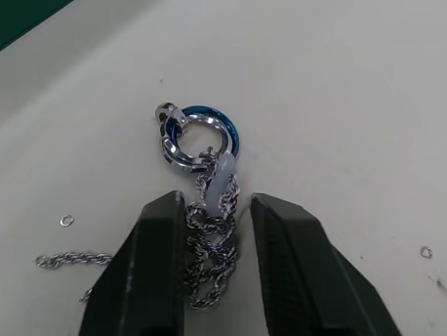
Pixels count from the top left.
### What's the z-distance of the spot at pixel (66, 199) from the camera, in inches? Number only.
4.0

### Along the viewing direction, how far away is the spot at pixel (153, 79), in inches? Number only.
4.8

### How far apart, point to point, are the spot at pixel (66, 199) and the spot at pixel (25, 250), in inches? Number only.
0.7

